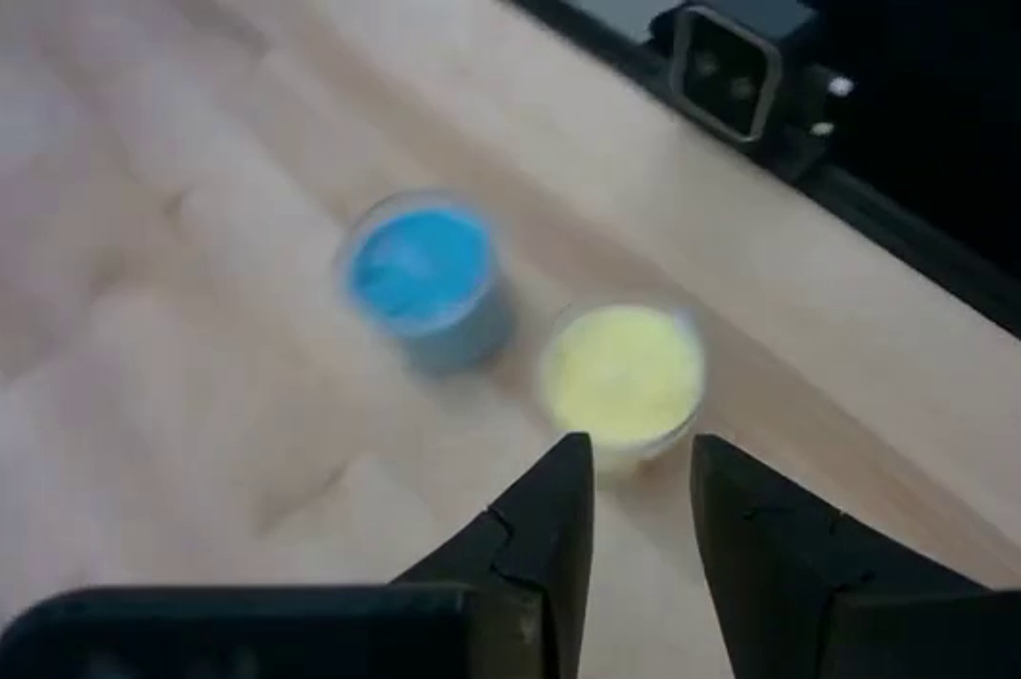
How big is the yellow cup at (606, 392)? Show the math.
Real size ≈ 5.1 cm
Edge pixels: (553, 424), (698, 338)
Size in the image = √((698 - 553)² + (424 - 338)²) = 169 px
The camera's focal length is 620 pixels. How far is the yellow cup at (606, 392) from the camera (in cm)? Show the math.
Distance = focal length · real size / size in the image = 620 · 5.1 / 169 = 18.7 cm
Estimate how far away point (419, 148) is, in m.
0.279
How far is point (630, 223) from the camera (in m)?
0.254
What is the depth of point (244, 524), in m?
0.211
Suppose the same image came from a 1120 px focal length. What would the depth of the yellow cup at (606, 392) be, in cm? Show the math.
Distance = focal length · real size / size in the image = 1120 · 5.1 / 169 = 33.8 cm
